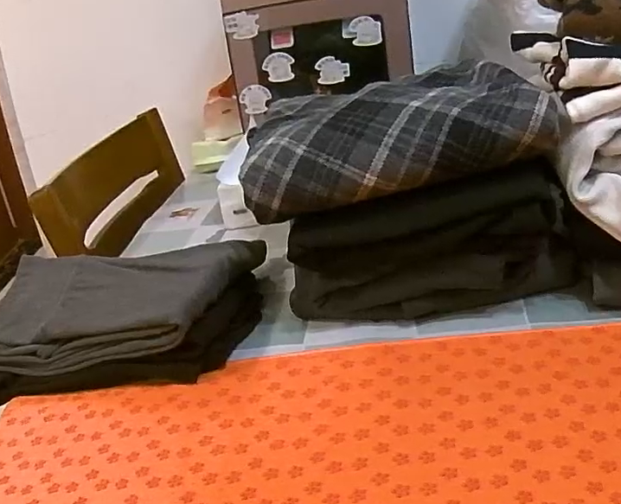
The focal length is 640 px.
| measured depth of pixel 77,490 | 438 mm. |
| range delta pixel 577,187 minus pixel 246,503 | 90 mm. |
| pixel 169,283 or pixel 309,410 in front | Pixel 309,410. |
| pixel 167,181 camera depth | 1135 mm. |
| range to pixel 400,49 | 907 mm. |
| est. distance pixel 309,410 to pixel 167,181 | 754 mm. |
